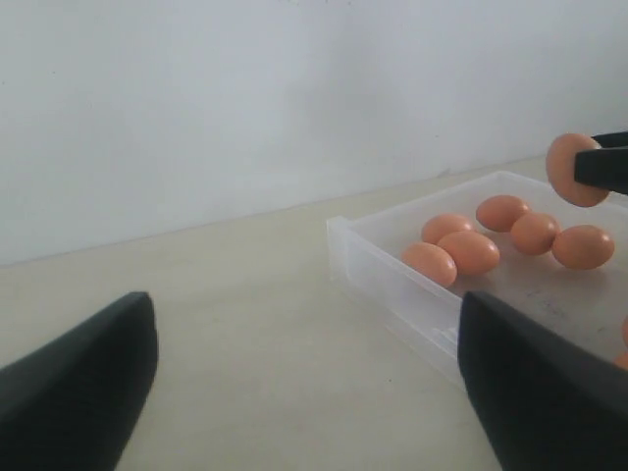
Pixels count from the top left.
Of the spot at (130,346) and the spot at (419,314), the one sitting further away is the spot at (419,314).
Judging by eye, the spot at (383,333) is 43.1 cm from the camera.
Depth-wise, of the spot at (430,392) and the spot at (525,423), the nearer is the spot at (525,423).
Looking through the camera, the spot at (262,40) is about 60.1 cm away.
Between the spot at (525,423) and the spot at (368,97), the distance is 63.1 cm.
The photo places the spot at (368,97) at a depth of 68.4 cm.
